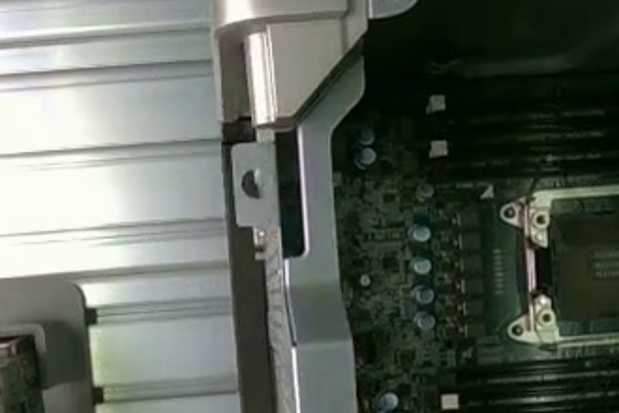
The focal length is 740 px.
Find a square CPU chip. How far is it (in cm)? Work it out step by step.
Position in the image: (612, 246)
Opposite edges: (609, 200), (612, 318)
Size in pixels = sqrt((612 - 609)^2 + (318 - 200)^2) = 118 px
True size: about 5.6 cm
Distance from the camera = focal length * true size / size in pixels = 740 * 5.6 / 118 = 35.1 cm
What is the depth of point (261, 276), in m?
0.349
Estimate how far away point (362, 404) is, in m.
0.350
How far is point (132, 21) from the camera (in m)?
0.361
